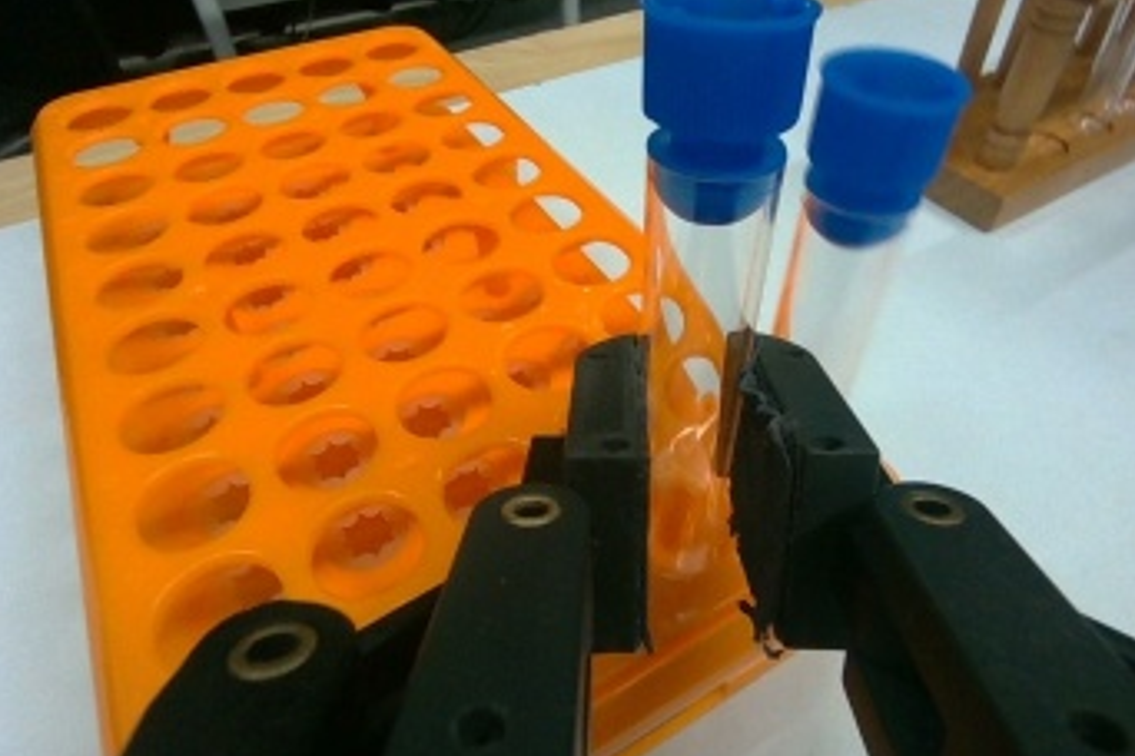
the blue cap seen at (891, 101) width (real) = 0.014 metres.
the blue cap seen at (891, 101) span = 0.022 metres.
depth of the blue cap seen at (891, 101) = 0.077 metres.
